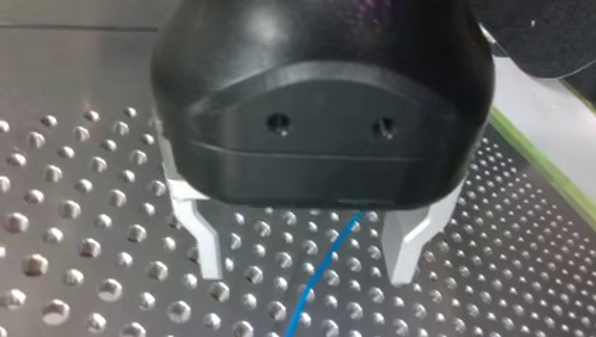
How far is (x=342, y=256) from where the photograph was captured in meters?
0.223

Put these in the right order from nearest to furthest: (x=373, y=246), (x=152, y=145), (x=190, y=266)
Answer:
(x=190, y=266) < (x=152, y=145) < (x=373, y=246)

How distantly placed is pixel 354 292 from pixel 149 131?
13.1cm

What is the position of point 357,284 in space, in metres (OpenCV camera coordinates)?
(0.028, 0.052, 0.218)

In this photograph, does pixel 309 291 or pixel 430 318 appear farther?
pixel 430 318

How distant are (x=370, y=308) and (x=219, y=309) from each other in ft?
0.253

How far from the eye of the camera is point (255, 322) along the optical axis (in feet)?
0.606

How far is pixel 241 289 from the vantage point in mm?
190

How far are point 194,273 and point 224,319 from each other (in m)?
0.023

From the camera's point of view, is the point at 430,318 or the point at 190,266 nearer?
the point at 190,266

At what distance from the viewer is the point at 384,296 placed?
0.221 meters

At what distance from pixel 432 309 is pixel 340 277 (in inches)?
2.22

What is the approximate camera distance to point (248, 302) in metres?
0.188

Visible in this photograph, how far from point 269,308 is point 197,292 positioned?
33 mm

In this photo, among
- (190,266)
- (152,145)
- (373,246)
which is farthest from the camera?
(373,246)

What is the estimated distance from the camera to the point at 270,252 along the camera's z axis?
0.206m

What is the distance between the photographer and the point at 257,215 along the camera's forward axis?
215 mm

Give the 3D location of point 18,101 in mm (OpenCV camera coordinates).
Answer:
(-127, -36, 192)

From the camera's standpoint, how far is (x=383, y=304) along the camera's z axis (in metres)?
0.219

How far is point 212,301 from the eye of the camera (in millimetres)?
181

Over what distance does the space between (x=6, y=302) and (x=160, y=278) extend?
0.175 ft

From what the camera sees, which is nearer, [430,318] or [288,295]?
[288,295]

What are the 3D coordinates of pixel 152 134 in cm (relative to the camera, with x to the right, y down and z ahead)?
(-7.5, -2.4, 21.4)
